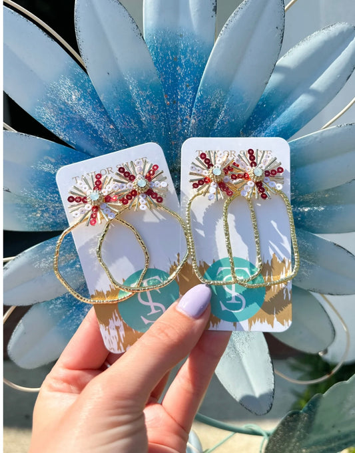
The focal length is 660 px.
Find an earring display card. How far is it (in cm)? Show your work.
Position in the image: (124, 237)
Edge pixels: (118, 151), (132, 342)
Size in pixels = √((132 − 118)² + (342 − 151)²) = 192 px
Physical size ≈ 8.9 cm
Distance from the camera = focal length × physical size / size in pixels = 660 × 8.9 / 192 = 30.6 cm
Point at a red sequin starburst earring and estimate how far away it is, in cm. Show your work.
Position in the image: (264, 187)
Edge pixels: (250, 148), (291, 279)
Size in pixels = √((291 − 250)² + (279 − 148)²) = 137 px
Physical size ≈ 6.2 cm
Distance from the camera = focal length × physical size / size in pixels = 660 × 6.2 / 137 = 29.9 cm
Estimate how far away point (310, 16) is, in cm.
40.0
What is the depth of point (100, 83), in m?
0.303
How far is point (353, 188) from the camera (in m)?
0.320
